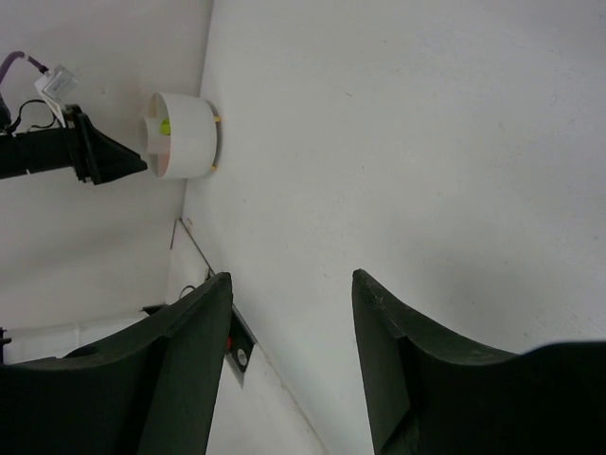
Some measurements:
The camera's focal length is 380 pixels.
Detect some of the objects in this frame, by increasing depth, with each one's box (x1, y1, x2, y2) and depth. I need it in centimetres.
1. green object: [160, 118, 171, 136], 60.9 cm
2. white round container: [139, 93, 217, 178], 62.0 cm

